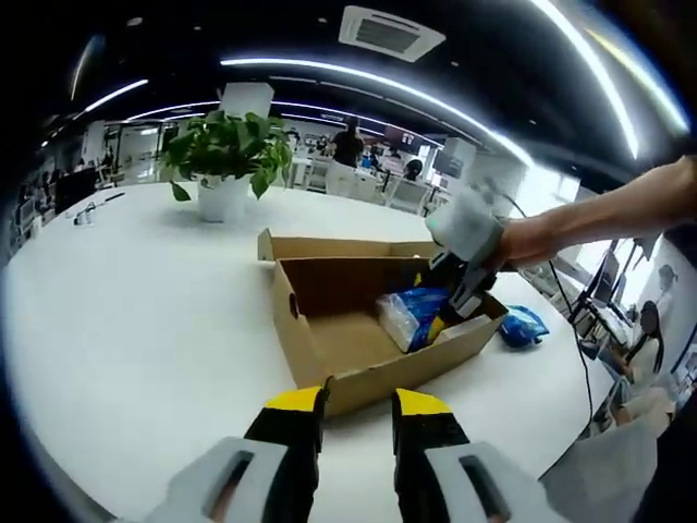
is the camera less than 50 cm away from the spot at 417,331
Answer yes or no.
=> yes
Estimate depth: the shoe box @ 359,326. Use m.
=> I'd say 0.316 m.
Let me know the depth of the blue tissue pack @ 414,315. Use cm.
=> That's 30.0 cm.
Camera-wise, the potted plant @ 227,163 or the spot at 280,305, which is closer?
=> The spot at 280,305 is nearer the lens.
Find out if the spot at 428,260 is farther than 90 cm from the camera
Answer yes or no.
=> no
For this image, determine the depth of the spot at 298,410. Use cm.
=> 8.3 cm.
